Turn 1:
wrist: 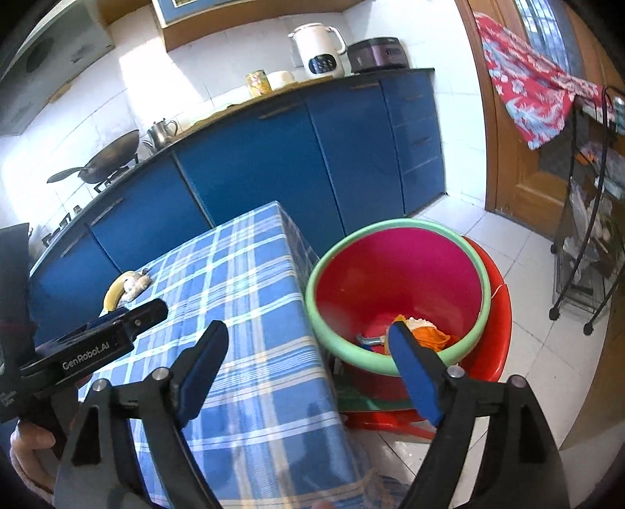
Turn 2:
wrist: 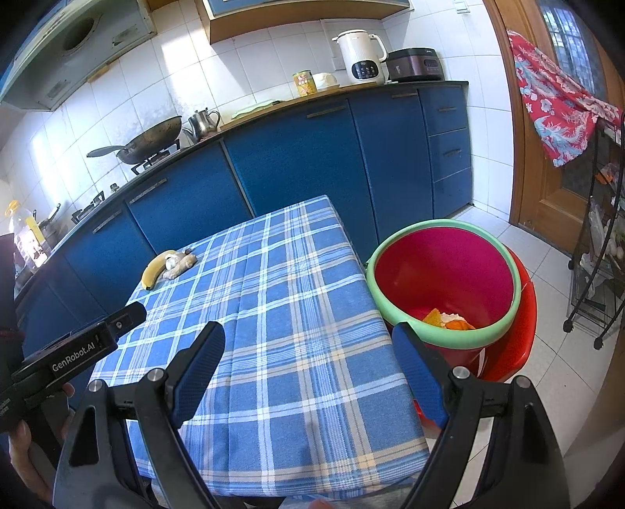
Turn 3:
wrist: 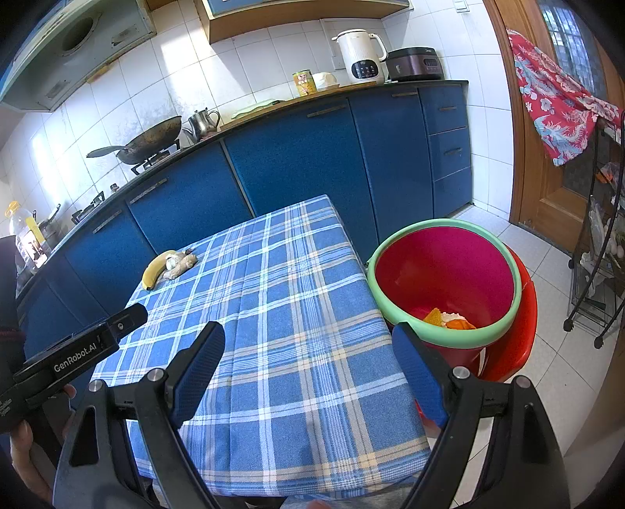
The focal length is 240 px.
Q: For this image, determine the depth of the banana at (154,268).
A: 51.7 centimetres
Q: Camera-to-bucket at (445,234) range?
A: 38.9 centimetres
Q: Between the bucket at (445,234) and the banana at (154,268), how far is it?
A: 66.2 centimetres
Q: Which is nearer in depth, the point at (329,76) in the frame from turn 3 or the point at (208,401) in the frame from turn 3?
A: The point at (208,401) in the frame from turn 3
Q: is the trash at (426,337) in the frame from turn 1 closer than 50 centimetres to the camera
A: Yes
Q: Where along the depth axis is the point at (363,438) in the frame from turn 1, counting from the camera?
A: 53.4 centimetres
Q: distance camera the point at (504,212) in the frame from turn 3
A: 104.6 centimetres
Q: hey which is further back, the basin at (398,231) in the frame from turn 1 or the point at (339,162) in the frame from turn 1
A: The point at (339,162) in the frame from turn 1
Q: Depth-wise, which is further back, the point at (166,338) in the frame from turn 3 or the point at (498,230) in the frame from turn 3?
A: The point at (498,230) in the frame from turn 3
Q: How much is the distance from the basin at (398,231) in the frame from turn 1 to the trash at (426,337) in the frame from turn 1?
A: 19.3 centimetres
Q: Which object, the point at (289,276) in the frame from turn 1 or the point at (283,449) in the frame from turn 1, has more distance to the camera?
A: The point at (289,276) in the frame from turn 1
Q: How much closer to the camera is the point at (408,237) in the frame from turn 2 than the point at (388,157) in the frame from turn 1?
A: 57.0 centimetres
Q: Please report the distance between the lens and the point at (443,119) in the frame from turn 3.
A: 89.4 centimetres
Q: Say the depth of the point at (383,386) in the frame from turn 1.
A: 39.2 centimetres
